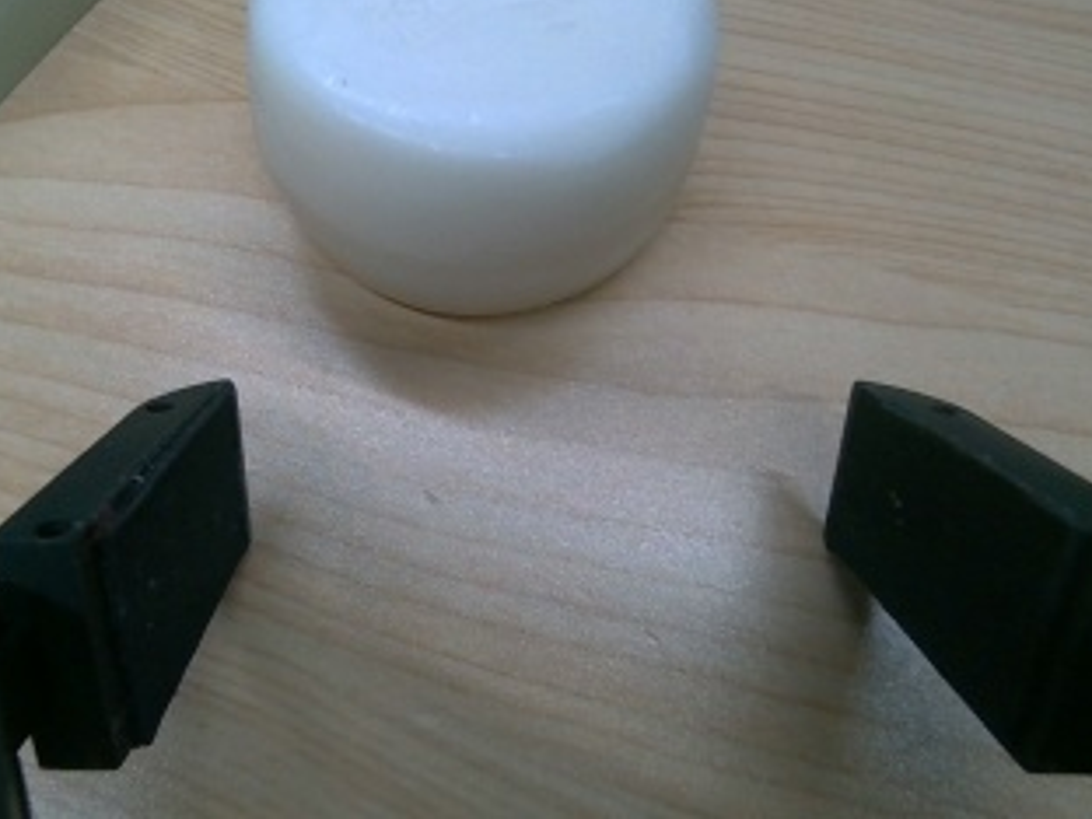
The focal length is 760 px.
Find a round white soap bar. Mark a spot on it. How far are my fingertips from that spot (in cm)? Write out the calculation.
Where the fingertips would meet: pixel (534, 457), depth ≈ 11.2 cm
Round white soap bar: pixel (484, 106), depth ≈ 8.7 cm
Ahead = object depth - fingertip depth = 8.7 - 11.2 = -2.5 cm
Right of the fingertips ≈ -0.8 cm
Down from the fingertips ≈ -4.2 cm
Total distance = √(ahead² + right² + down²) = √((-2.5)² + (-0.8)² + (-4.2)²) = 5.0 cm
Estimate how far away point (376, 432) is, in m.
0.109
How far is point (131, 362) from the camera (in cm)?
11.4
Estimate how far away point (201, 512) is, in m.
0.080
